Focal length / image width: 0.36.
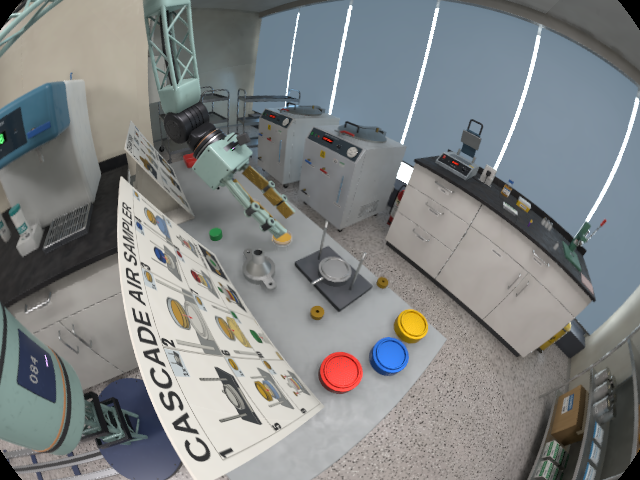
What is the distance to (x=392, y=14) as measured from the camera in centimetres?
153.6

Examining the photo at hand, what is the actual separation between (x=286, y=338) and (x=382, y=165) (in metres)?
1.695

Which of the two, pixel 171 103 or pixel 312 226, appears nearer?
pixel 171 103

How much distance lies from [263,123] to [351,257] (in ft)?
7.397

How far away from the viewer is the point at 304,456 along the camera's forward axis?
24.7 cm

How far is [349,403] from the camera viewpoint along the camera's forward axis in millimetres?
328

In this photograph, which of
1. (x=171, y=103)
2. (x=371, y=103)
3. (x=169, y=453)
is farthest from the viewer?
(x=371, y=103)

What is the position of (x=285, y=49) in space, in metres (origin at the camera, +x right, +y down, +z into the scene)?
(-0.574, -3.169, 2.893)

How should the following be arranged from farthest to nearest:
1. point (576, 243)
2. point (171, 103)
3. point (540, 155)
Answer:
point (540, 155)
point (576, 243)
point (171, 103)

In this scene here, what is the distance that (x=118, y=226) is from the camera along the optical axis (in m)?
0.195

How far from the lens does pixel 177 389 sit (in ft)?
0.392

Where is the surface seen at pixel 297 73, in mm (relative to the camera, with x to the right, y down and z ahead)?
(-351, -2595, 2938)

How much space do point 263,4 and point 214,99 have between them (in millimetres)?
2207

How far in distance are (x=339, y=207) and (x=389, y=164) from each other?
586 mm

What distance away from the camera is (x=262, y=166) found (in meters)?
2.608

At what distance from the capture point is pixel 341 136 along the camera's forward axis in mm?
1683

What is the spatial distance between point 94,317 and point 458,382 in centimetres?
193.2

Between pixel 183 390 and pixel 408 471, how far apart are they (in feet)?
4.400

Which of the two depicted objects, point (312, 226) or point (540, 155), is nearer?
point (312, 226)

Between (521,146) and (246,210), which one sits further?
(521,146)

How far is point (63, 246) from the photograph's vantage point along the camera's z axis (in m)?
0.416

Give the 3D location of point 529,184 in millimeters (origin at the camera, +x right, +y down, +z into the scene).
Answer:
(1785, -473, 1351)

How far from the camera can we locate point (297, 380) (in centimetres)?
33.2
